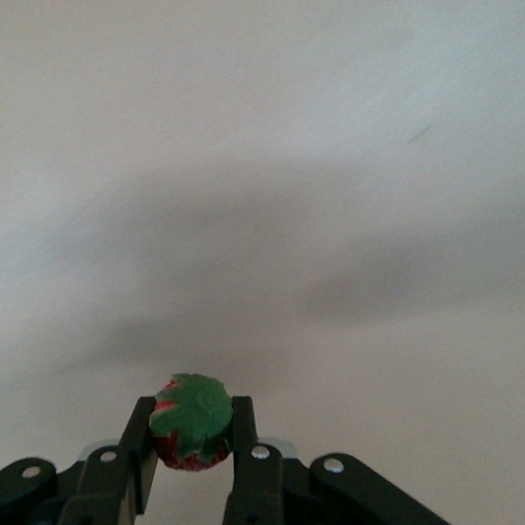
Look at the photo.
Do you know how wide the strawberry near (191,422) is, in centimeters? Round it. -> 3
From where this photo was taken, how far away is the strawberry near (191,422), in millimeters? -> 137
